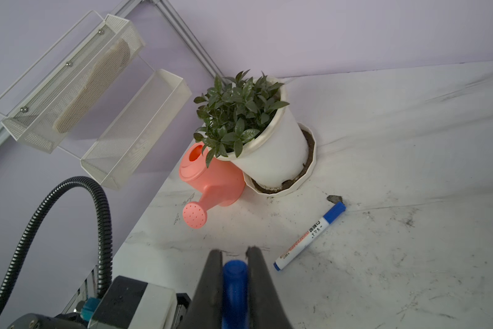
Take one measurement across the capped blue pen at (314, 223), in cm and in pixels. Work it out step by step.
True span ≈ 14.2 cm
Opposite edges: (273, 264), (341, 198)
Span in the image = √((341 − 273)² + (264 − 198)²) = 95 px
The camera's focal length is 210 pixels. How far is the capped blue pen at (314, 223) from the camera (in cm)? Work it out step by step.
Depth = focal length × true span / span in the image = 210 × 14.2 / 95 = 31.4 cm
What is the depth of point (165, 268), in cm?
47.4
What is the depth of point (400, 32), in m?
0.346
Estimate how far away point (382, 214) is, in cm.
28.3
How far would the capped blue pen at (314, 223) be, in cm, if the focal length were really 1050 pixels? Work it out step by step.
Depth = focal length × true span / span in the image = 1050 × 14.2 / 95 = 156.9 cm
